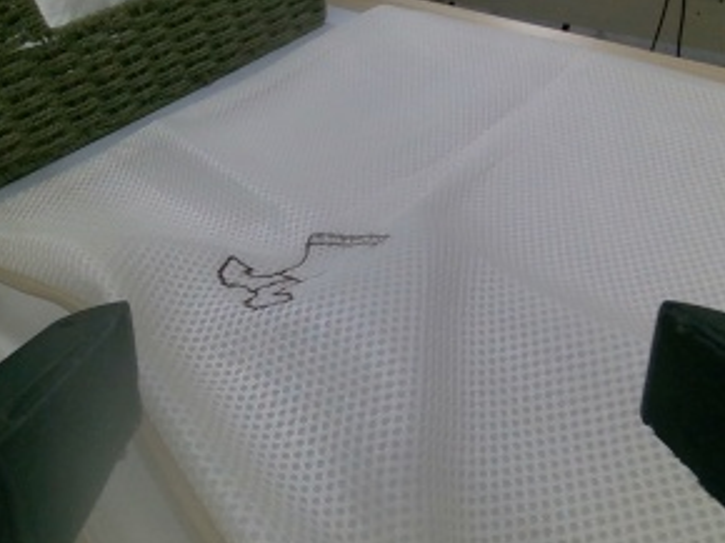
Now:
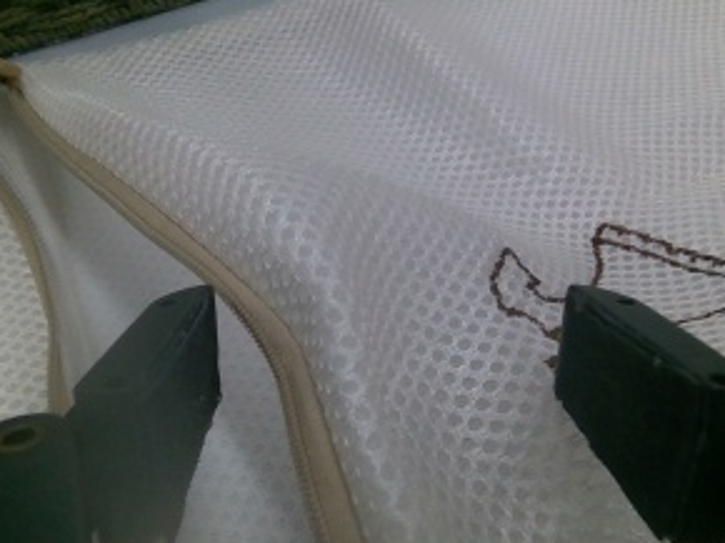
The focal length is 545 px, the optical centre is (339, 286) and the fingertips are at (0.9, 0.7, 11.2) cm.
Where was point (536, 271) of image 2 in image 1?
[251, 264]
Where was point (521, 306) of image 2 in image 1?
[237, 282]
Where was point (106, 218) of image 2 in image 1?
[5, 298]
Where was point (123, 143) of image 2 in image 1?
[9, 251]
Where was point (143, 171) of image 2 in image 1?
[20, 262]
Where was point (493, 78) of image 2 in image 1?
[248, 167]
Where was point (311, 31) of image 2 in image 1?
[134, 161]
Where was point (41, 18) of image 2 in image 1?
out of view
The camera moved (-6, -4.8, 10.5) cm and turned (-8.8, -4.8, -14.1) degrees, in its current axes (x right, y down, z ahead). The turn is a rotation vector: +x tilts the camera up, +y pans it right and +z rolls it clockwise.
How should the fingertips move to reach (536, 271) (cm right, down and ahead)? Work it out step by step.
In image 1: (251, 264)
Lens distortion: small
Corrected for the turn = (251, 264) rotated by (8.8, 4.8, 14.1) degrees = (314, 165)
Shift in x = 314 - 536 = -222 px
Pixels from centre = 314 - 339 = -25 px
Depth = (focal length · move right - pixels from centre · move ahead) / shift = (545 · (-6) - (-25) · 10.5) / (-222) = (-3270 - (-262.5)) / (-222) = -3007.5 / (-222) = 13.5 cm
Right of the camera = (x - centre x) · depth / focal length = (536 - 339) · 13.5 / 545 = 4.9 cm
Down from the camera = (y - centre y) · depth / focal length = (271 - 286) · 13.5 / 545 = -0.4 cm
Offset = (right, down, depth) - fingertips = (4.9, -0.4, 13.5) - (0.9, 0.7, 11.2) = (4.0, -1.1, 2.3) cm
Would the fingertips close on that exact spot? no
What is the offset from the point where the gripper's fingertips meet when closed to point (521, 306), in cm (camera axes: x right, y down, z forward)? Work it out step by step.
In image 1: (237, 282)
Lens distortion: small
Corrected for the turn = (237, 282) rotated by (8.8, 4.8, 14.1) degrees = (296, 179)
Shift in x = 296 - 521 = -225 px
Pixels from centre = 296 - 339 = -43 px
Depth = (focal length · move right - pixels from centre · move ahead) / shift = (545 · (-6) - (-43) · 10.5) / (-225) = (-3270 - (-451.5)) / (-225) = -2818.5 / (-225) = 12.5 cm
Right of the camera = (x - centre x) · depth / focal length = (521 - 339) · 12.5 / 545 = 4.2 cm
Down from the camera = (y - centre y) · depth / focal length = (306 - 286) · 12.5 / 545 = 0.5 cm
Offset = (right, down, depth) - fingertips = (4.2, 0.5, 12.5) - (0.9, 0.7, 11.2) = (3.3, -0.2, 1.3) cm
Would the fingertips close on that exact spot? maybe
